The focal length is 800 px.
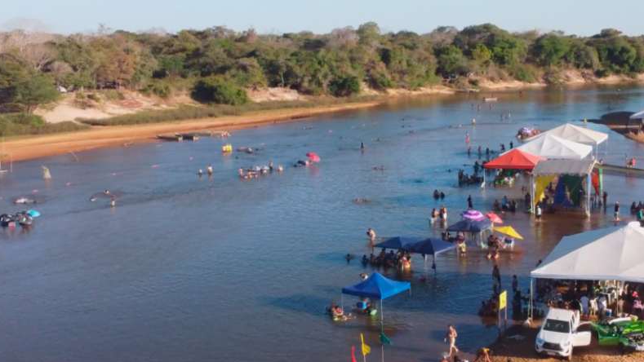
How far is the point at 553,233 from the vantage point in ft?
102

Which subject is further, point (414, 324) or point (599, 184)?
point (599, 184)

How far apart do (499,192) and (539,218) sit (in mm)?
7186

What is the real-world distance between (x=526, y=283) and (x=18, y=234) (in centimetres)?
2338

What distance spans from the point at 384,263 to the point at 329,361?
8.15 metres

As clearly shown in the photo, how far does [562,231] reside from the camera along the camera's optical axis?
31109 mm

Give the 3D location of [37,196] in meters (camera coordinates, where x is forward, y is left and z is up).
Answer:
(46.16, 15.66, -0.80)

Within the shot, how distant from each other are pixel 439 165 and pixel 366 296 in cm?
2994

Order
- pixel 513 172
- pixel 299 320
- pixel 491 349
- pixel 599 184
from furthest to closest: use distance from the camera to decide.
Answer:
pixel 513 172 → pixel 599 184 → pixel 299 320 → pixel 491 349

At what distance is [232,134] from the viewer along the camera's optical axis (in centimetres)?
7405

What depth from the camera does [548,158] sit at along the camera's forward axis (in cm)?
3629

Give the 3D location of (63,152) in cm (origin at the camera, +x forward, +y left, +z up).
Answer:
(6500, 2019, 225)

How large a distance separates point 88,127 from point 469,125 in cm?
3615

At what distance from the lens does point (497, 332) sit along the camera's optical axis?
2082 centimetres

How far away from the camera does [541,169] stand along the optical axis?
110ft

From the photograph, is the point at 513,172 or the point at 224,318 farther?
the point at 513,172

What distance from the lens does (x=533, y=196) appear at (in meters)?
33.9

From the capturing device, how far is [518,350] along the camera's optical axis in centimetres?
1925

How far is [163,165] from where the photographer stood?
56.0 metres

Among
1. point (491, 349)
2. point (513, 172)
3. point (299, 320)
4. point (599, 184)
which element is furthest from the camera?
point (513, 172)

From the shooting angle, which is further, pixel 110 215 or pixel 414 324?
pixel 110 215

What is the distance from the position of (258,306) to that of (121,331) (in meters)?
3.94

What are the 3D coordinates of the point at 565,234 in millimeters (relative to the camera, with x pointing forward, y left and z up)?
(30537, -9462, -2096)
